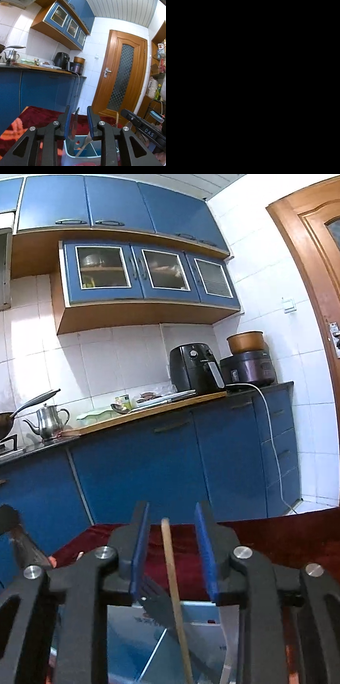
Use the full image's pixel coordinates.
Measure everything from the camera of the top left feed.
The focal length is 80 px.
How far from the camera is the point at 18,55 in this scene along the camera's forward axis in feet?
2.192

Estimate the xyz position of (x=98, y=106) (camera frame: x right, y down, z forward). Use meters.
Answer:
(0.295, 0.440, 1.413)

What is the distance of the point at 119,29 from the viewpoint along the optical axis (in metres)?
1.288

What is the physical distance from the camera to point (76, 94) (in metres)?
1.438

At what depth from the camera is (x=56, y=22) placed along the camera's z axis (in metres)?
0.730

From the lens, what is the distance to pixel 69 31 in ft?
3.335

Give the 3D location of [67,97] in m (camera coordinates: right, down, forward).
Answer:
(-0.229, 0.207, 1.148)

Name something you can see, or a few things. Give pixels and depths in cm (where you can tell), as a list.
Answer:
- pale blue divided bin (81, 146): 14.9 cm
- shiny metal utensil (73, 126)

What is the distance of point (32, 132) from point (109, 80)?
54.83 inches

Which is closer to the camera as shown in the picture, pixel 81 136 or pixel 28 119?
pixel 81 136

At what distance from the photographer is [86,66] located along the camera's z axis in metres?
1.577

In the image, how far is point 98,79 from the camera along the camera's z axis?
1498 millimetres

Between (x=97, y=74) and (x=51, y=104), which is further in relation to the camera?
(x=97, y=74)

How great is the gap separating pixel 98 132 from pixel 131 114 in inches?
4.72

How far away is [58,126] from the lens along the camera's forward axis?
0.241 feet

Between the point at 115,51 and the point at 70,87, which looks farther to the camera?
the point at 115,51

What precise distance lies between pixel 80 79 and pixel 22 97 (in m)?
1.057

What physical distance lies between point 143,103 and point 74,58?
147.2 centimetres
